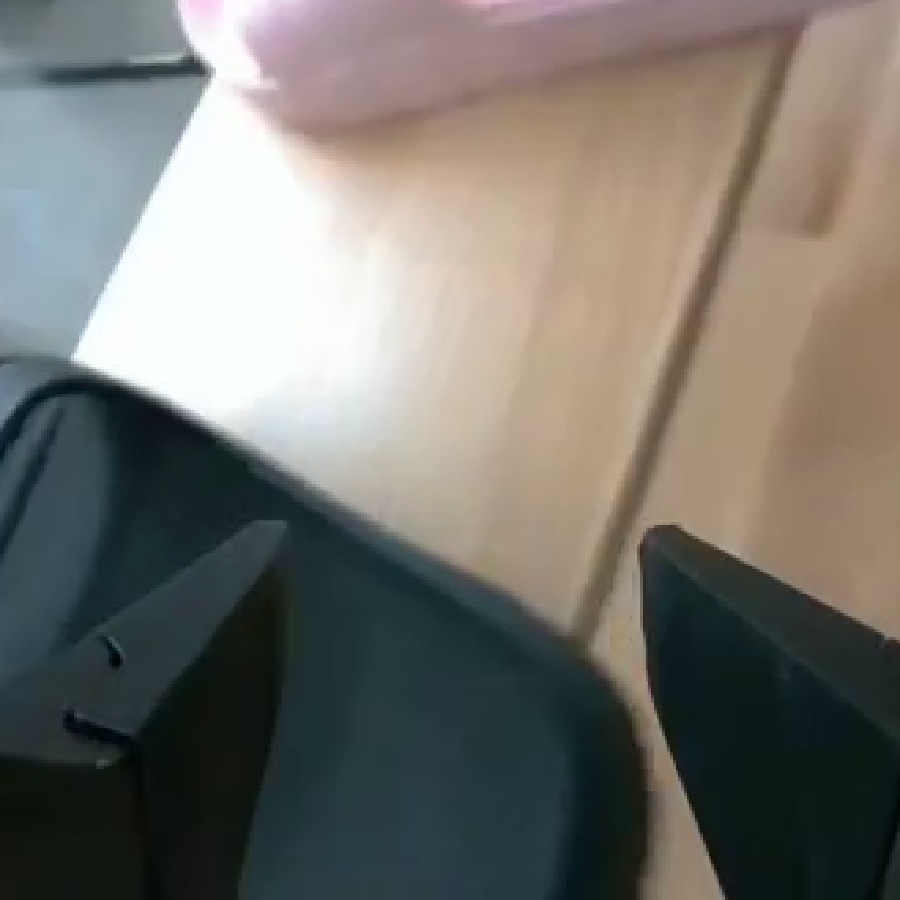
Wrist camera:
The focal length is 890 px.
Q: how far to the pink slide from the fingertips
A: 155 millimeters
